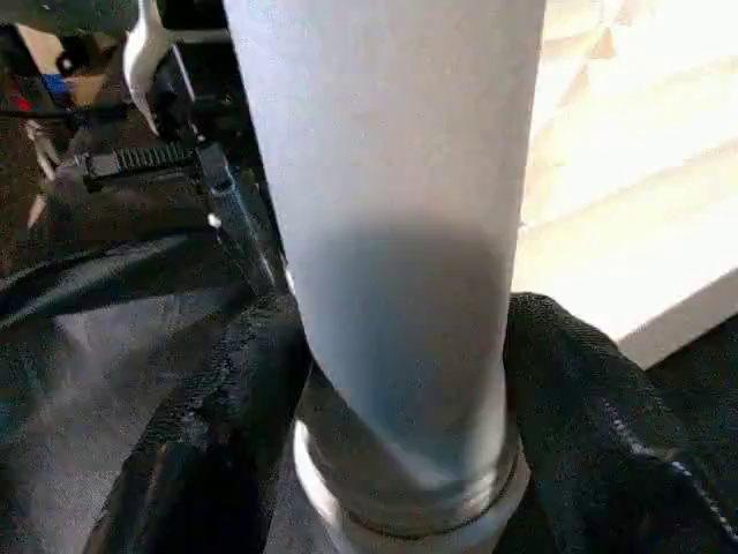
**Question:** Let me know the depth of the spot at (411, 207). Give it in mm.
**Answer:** 59 mm

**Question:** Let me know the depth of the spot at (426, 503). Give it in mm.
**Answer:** 89 mm

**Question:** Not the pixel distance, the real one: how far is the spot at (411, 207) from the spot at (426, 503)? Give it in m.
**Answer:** 0.061 m

